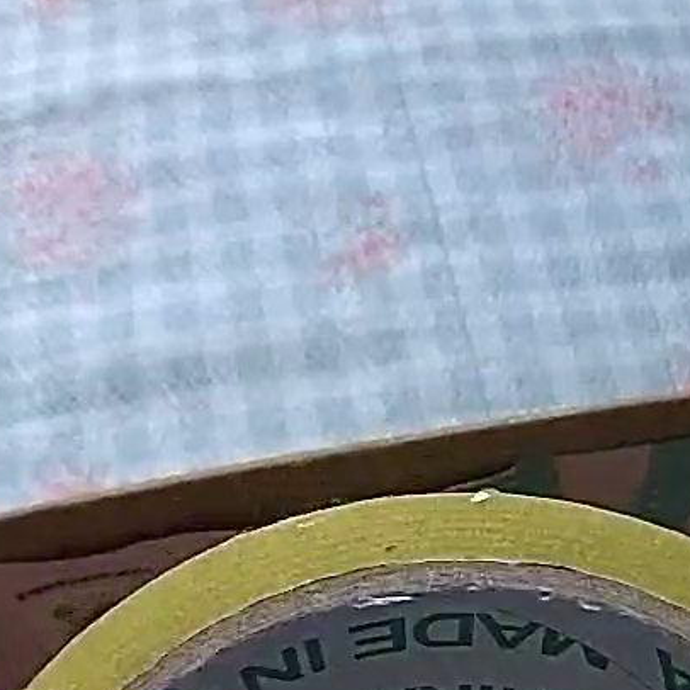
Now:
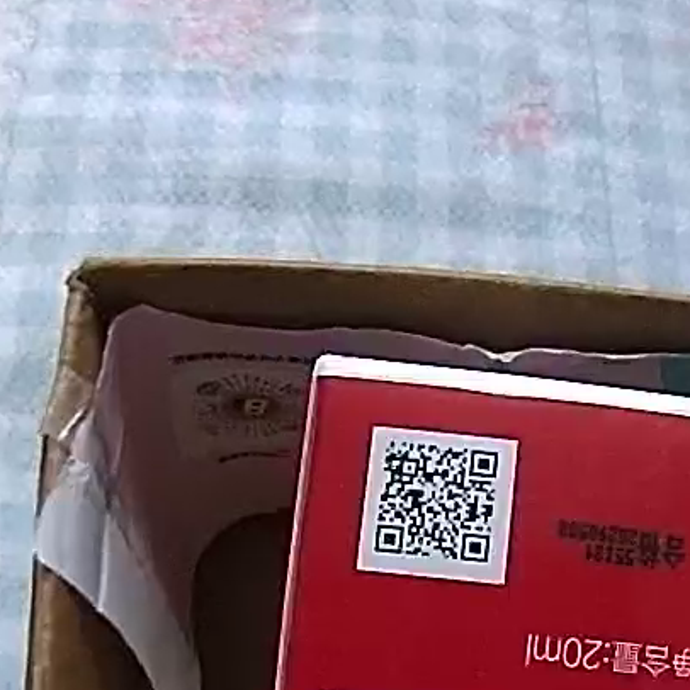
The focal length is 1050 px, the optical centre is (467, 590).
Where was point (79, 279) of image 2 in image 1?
out of view
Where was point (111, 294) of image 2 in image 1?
out of view
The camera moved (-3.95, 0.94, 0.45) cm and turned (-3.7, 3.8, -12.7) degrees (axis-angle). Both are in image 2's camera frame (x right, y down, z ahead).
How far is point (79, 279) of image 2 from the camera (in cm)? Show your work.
Same point in image 1: out of view, so can't triangulate
Depth ≈ 14.2 cm
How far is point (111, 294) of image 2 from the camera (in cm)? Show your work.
Same point in image 1: out of view, so can't triangulate
Depth ≈ 14.5 cm
